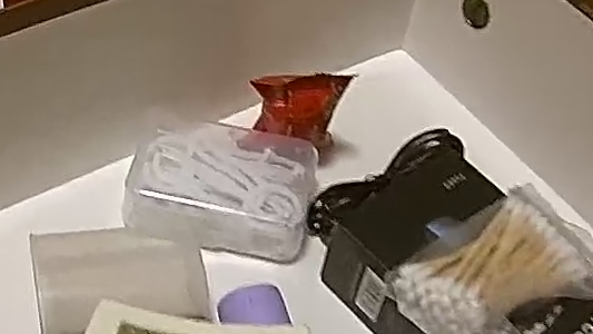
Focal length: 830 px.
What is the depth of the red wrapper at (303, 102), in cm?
41.5
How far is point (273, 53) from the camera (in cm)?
43.5
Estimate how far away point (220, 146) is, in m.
0.404
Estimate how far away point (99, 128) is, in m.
0.396
